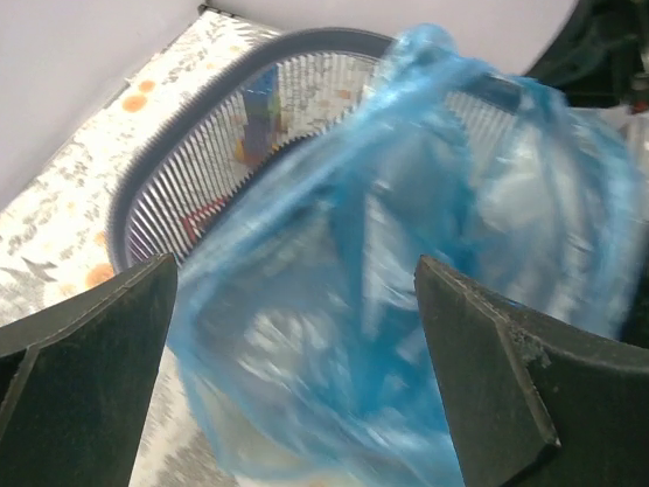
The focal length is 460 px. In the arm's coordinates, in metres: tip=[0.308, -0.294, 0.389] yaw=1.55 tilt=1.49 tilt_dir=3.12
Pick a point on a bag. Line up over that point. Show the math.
Bag: at (277, 328)
Going straight down, the gripper lands at: (297, 335)
Gap right in the picture ≈ -0.009 m
Gap up in the picture ≈ 0.004 m
Picture right, in the arm's axes = (cos(yaw), sin(yaw)) = (cos(1.55), sin(1.55)) = (0.021, 1.000)
Picture up, in the arm's axes = (-sin(yaw), cos(yaw)) = (-1.000, 0.021)
Move = gap right · picture right + gap up · picture up = -0.009 · (0.021, 1.000) + 0.004 · (-1.000, 0.021) = (-0.004, -0.009) m
New position = tip + move = (0.308, -0.294) + (-0.004, -0.009) = (0.304, -0.303) m
Length of the move = √((-0.004)² + (-0.009)²) = 0.010 m
Lined up before the move (within 0.02 m)? 0.010 < 0.02, so yes
